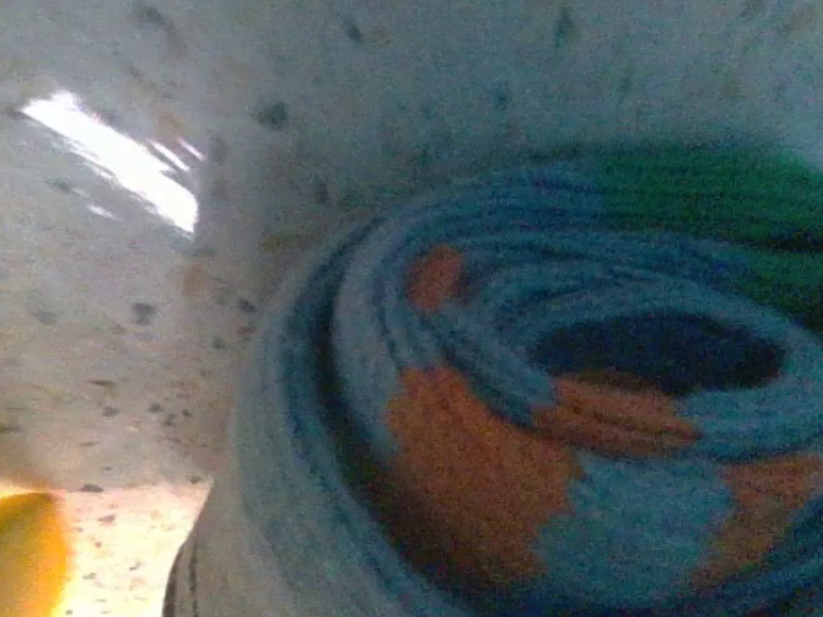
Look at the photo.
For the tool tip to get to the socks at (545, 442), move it 1.5 cm to the right, 3.5 cm up and 2.2 cm back.
